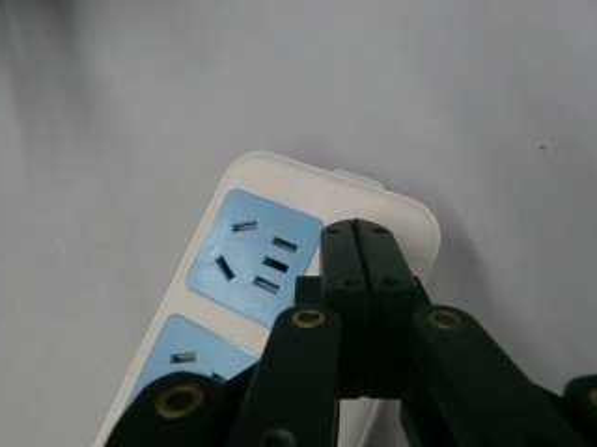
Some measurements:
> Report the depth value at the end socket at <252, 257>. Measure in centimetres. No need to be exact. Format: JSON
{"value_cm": 12}
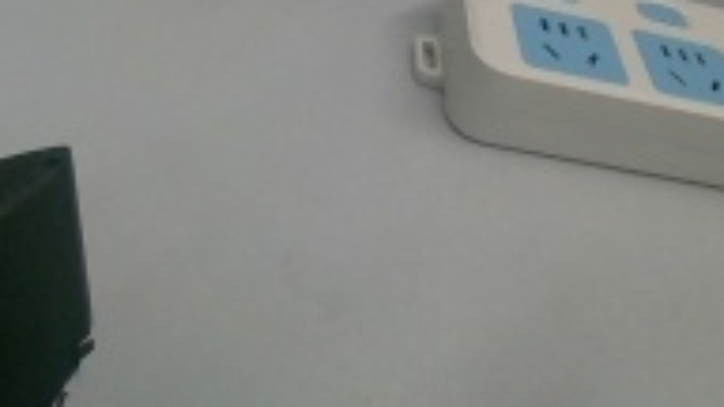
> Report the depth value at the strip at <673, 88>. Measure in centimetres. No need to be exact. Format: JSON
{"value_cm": 24}
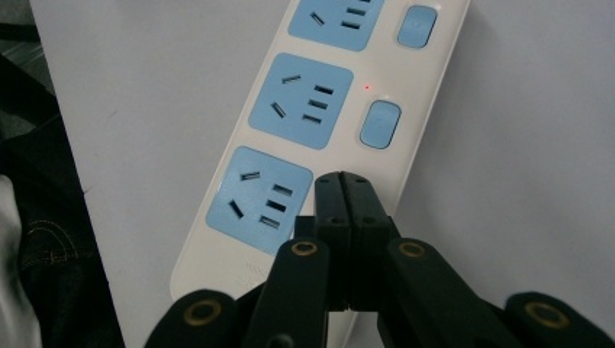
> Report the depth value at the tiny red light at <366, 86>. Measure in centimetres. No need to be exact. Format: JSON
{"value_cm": 12}
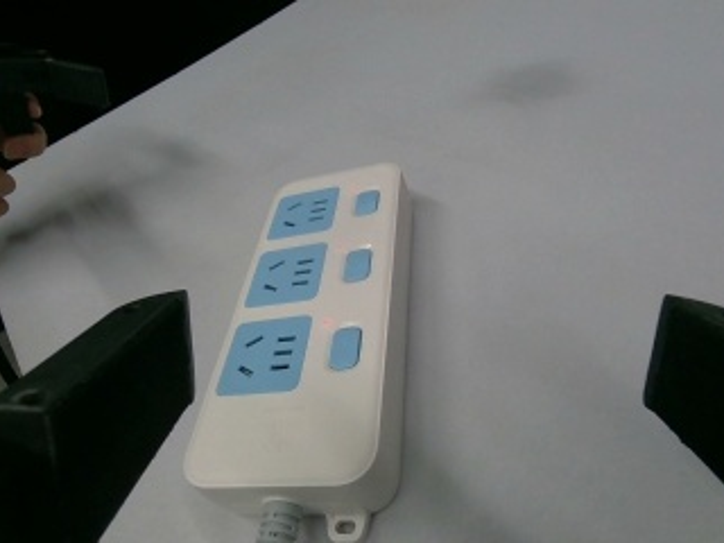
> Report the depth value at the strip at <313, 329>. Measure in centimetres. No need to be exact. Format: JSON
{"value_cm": 19}
